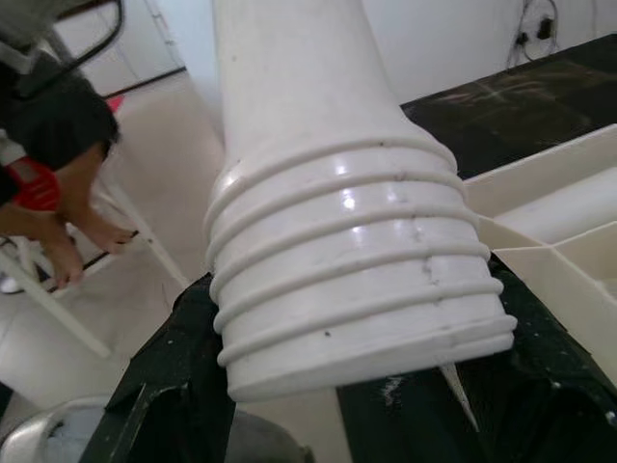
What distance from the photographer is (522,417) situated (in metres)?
0.061

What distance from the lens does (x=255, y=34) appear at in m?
0.077

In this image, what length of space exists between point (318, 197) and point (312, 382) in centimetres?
2.7

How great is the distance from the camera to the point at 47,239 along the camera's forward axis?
1.016m

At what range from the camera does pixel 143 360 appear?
64 millimetres

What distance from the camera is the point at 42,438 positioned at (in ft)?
0.839

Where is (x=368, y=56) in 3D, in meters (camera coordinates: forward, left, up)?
(0.078, -0.012, 0.035)

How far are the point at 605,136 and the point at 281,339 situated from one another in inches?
10.18

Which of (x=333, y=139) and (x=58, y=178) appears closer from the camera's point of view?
(x=333, y=139)

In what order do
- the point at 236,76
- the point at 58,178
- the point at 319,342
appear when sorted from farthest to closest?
the point at 58,178 → the point at 236,76 → the point at 319,342

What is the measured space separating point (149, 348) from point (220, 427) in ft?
0.059

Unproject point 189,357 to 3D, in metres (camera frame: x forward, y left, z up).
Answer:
(0.062, 0.019, -0.020)

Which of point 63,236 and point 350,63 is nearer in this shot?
point 350,63

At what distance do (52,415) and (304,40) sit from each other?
0.311m

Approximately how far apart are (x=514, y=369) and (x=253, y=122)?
6.0cm

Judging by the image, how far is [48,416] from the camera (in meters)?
0.272

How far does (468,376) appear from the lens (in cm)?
7.1

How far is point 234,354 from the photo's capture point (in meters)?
0.061

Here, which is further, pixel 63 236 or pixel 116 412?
pixel 63 236

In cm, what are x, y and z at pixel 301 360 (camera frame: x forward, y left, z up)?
(5.6, 0.1, -1.9)

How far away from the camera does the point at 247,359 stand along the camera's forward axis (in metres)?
0.061

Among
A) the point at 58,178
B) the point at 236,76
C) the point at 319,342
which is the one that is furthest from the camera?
the point at 58,178

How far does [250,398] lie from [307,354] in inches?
0.54
